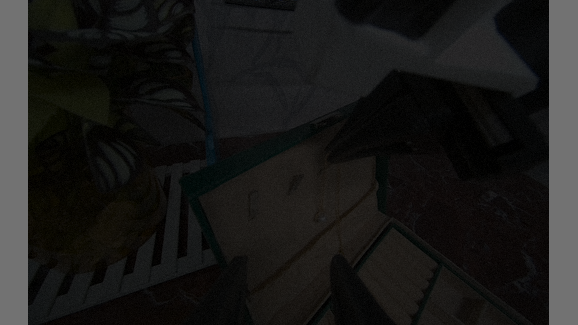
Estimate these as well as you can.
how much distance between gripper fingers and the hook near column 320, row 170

Approx. 0.107 m.

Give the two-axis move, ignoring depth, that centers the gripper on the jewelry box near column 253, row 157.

Left 0.024 m, up 0.032 m.

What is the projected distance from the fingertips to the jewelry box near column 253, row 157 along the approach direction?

Approx. 0.055 m.

